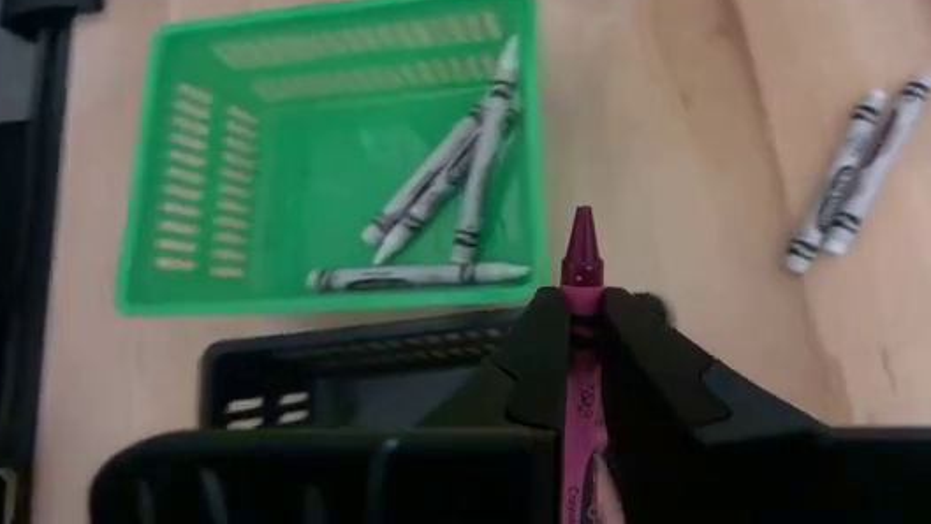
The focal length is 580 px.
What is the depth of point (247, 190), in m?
0.25
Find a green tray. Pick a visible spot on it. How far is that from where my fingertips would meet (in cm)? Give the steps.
Where the fingertips would meet: pixel (590, 308), depth ≈ 10.9 cm
Green tray: pixel (308, 99), depth ≈ 26.1 cm
Forward = object depth − fingertip depth = 26.1 − 10.9 = 15.2 cm
Right of the fingertips ≈ -11.4 cm
Down from the fingertips ≈ -6.9 cm
Distance = √(forward² + right² + down²) = √(15.2² + (-11.4)² + (-6.9)²) = 20.2 cm
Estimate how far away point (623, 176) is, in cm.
23.8
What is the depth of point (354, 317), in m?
0.24
